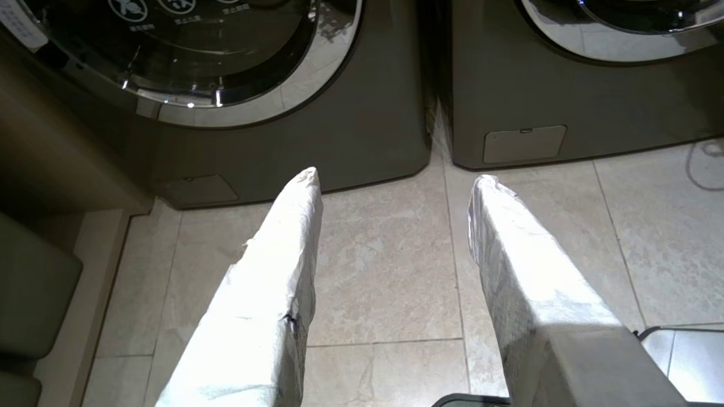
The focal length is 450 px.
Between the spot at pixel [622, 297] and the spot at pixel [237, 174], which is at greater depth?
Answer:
the spot at pixel [237, 174]
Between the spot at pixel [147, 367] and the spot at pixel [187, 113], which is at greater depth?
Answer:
the spot at pixel [147, 367]
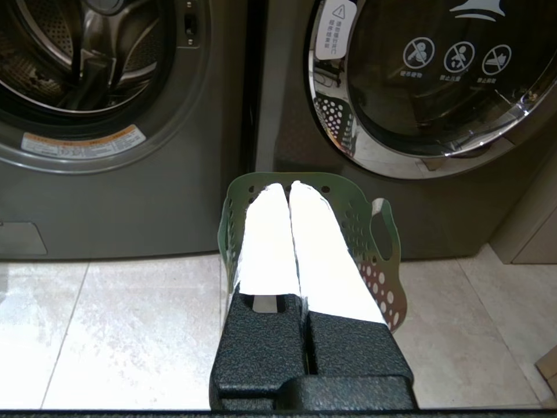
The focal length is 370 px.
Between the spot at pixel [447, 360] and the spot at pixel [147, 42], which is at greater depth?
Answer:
the spot at pixel [147, 42]
